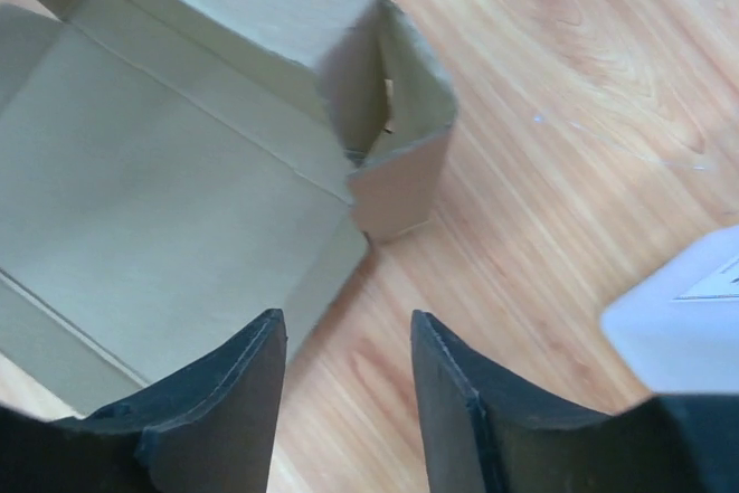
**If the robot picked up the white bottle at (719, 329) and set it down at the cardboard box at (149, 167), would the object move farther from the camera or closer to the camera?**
farther

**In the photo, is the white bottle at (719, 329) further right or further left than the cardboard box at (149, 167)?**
right

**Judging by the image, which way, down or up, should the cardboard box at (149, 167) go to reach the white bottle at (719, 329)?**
down

